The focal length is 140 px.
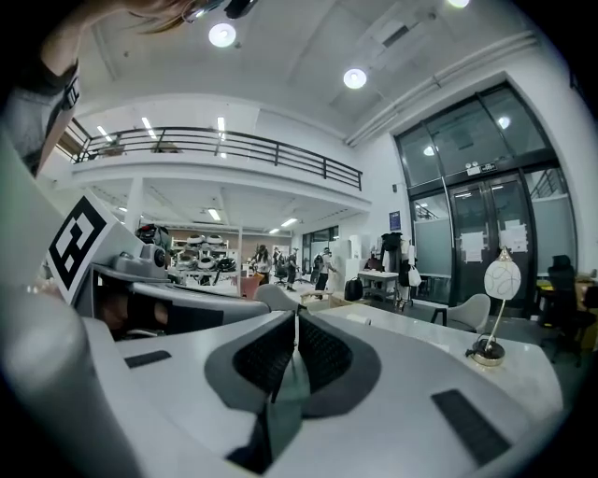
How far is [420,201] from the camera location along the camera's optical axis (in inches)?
102.69

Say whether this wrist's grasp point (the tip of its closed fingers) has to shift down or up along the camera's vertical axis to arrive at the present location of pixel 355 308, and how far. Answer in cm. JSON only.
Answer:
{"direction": "down", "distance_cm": 40.8}

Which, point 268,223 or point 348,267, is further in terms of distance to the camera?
point 268,223

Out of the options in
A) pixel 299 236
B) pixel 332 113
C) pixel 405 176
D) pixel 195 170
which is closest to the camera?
pixel 195 170

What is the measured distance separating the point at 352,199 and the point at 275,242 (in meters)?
3.703

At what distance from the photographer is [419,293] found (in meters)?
2.570

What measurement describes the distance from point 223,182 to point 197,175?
0.474m

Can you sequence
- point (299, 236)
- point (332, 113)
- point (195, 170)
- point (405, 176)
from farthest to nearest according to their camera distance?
point (299, 236), point (332, 113), point (405, 176), point (195, 170)

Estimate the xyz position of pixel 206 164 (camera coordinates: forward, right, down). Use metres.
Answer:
(1.983, -1.554, -1.338)

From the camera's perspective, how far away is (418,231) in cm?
267.4

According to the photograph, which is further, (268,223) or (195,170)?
(268,223)

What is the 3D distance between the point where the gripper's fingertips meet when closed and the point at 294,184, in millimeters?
2866

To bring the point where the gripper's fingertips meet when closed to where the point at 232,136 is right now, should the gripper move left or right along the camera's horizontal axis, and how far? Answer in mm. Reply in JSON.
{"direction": "left", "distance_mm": 1429}

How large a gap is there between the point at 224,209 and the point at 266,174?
7.087 ft

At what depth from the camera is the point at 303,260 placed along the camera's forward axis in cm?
557.0

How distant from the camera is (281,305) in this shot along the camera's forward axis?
124.7 cm

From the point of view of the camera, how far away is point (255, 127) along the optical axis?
276.4cm

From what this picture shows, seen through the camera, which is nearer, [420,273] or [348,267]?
[420,273]

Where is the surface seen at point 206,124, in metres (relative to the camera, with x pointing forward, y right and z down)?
(3.349, -3.045, -3.925)

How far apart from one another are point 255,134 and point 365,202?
128.50 inches

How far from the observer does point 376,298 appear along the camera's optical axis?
2698 mm

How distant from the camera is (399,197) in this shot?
2.829m

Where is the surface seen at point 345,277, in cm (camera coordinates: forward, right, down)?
(379.7, 131.7, 97.2)

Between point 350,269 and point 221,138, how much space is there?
14.202 feet

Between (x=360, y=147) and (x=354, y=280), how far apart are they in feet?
13.593

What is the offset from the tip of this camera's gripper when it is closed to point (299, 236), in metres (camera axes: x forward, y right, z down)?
(5.564, 0.057, -0.312)

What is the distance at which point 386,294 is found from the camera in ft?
7.063
